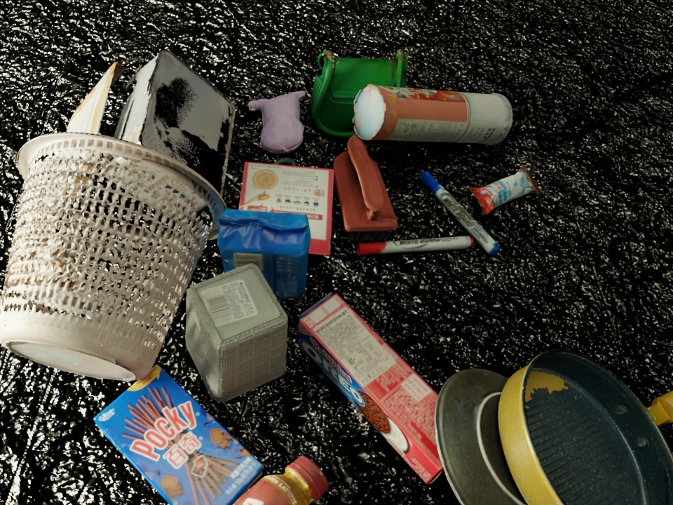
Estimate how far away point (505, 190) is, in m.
0.838
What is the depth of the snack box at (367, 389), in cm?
66.7
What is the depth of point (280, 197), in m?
0.764
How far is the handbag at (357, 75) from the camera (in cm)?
88.1
